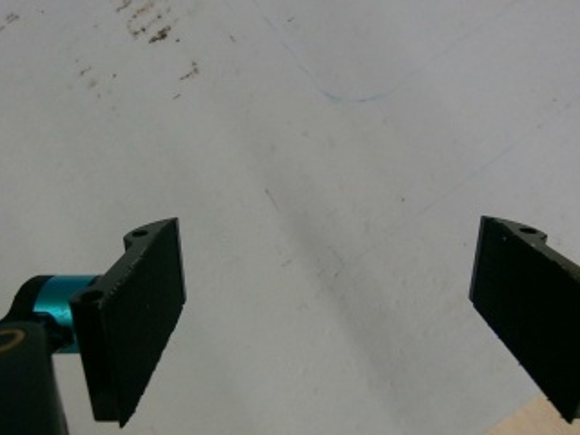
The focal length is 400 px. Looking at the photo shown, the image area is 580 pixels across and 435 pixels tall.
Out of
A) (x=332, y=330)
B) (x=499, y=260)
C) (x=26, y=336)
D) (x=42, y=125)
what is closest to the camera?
(x=26, y=336)

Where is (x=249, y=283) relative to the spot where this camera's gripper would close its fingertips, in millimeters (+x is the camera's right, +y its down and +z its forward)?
(-32, 33, 124)

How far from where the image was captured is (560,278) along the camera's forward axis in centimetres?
7.2

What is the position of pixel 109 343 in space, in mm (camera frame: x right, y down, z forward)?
(-30, 21, 65)

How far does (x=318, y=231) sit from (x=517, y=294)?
0.514 feet

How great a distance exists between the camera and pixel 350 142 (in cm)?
24.3

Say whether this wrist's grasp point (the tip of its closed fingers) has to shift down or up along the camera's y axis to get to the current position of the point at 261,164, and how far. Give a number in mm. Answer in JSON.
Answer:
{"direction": "up", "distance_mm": 39}

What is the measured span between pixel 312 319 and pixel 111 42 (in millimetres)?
220

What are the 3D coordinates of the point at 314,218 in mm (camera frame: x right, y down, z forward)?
(15, 1, 239)

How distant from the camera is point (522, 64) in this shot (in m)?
0.24

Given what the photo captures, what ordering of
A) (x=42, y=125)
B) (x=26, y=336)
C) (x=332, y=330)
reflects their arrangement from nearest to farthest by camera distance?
1. (x=26, y=336)
2. (x=332, y=330)
3. (x=42, y=125)

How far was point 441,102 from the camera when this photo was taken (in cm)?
24.3

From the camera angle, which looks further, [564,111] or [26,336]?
[564,111]

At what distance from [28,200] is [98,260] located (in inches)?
2.43

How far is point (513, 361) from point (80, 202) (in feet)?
0.91

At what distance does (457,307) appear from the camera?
23.0 cm

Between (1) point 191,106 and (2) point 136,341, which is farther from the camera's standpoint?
(1) point 191,106

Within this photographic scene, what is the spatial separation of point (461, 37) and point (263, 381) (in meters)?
0.24

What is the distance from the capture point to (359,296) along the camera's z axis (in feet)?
0.77

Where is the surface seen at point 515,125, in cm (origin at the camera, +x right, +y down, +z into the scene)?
(13.7, -5.6, 24.0)

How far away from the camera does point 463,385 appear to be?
0.23m

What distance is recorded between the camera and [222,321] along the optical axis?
0.23 m

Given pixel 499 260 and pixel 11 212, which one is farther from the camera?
pixel 11 212

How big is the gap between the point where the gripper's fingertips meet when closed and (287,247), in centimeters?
12.7

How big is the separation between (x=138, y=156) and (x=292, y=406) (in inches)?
7.04

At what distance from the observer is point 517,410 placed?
0.22 meters

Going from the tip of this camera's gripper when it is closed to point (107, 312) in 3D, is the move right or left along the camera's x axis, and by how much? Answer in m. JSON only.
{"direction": "left", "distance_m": 0.038}
